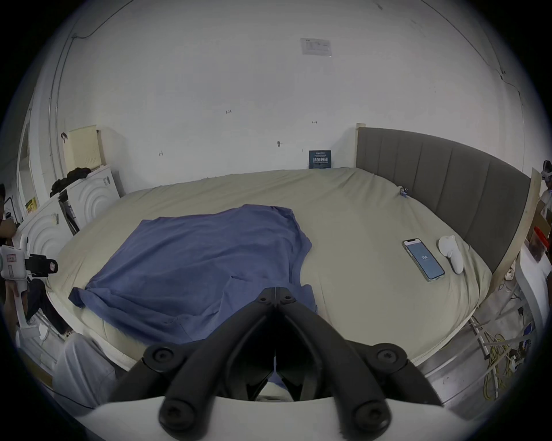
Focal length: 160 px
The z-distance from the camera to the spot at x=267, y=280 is 0.30 metres.
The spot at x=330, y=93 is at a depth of 0.90 metres.
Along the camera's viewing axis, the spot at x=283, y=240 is 0.41 metres out.
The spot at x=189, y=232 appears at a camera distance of 0.48 metres.
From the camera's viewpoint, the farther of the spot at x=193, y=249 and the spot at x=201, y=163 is the spot at x=201, y=163.
